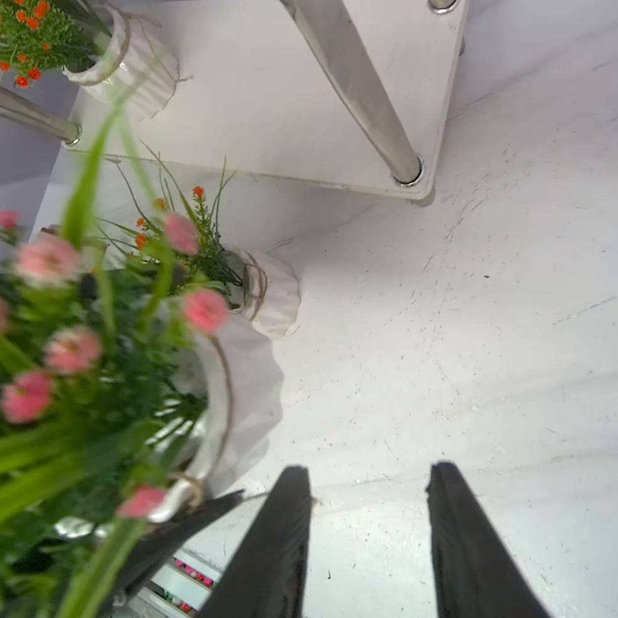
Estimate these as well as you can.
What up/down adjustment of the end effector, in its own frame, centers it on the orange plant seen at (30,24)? up by 86 mm
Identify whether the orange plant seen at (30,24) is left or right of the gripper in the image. left
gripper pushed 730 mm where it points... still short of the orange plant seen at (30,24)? no
